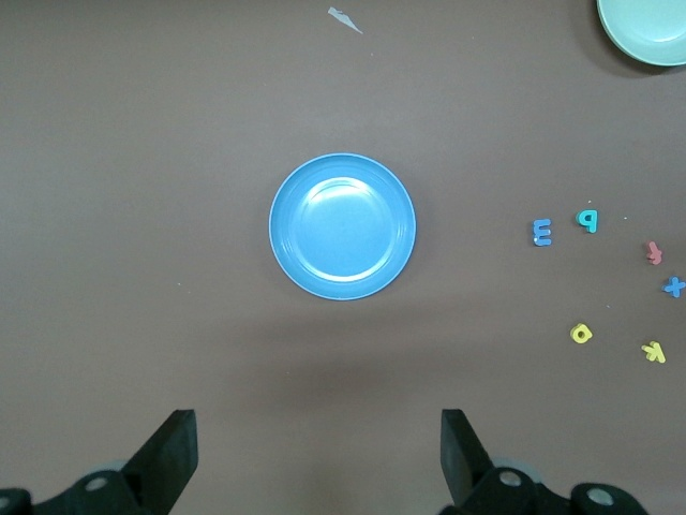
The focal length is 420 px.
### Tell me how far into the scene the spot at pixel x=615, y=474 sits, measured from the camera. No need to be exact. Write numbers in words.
Sixty-two centimetres.

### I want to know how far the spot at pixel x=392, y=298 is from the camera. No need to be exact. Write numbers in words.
Fifty-nine centimetres.

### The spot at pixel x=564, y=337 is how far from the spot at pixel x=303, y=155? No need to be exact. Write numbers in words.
Forty-six centimetres.

